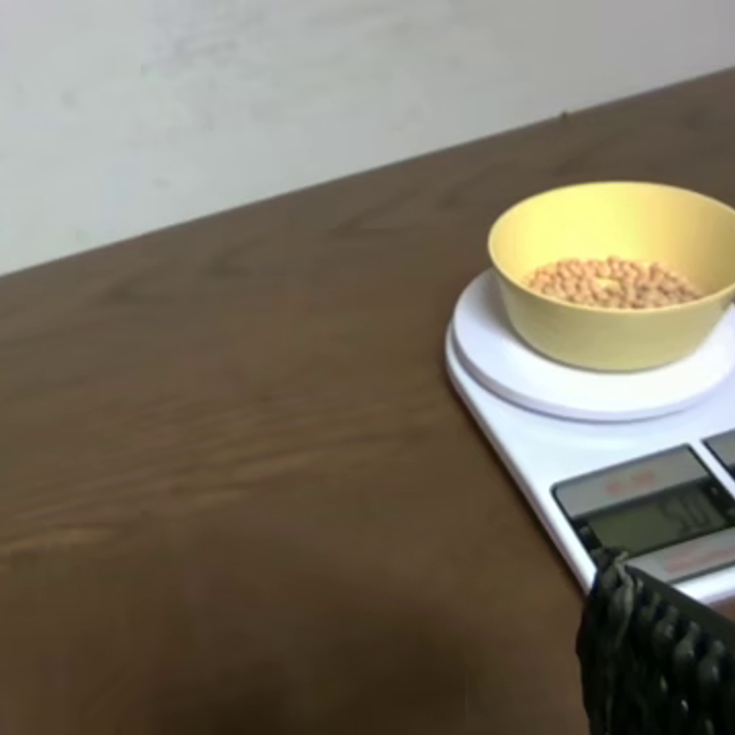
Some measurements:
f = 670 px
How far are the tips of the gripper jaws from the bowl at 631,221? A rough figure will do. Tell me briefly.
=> Around 14 in to the bowl at 631,221.
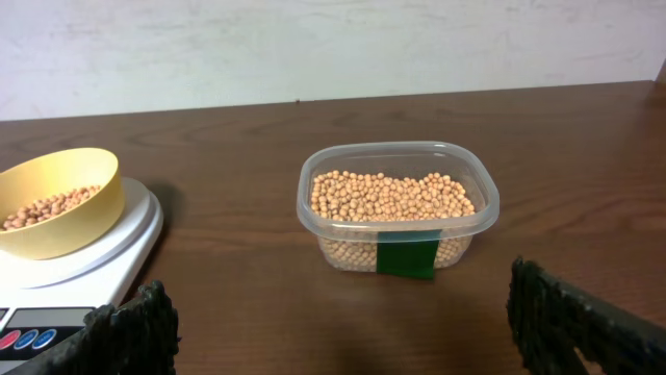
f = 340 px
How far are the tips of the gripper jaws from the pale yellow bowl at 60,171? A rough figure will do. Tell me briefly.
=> Around 14 in to the pale yellow bowl at 60,171.
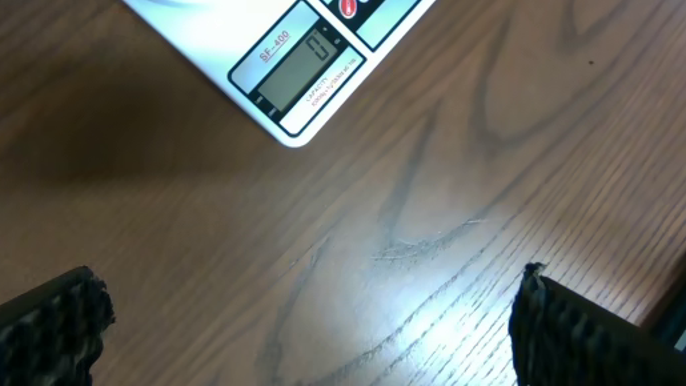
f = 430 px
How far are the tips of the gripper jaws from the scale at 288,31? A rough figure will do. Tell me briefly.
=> Around 8 in to the scale at 288,31.
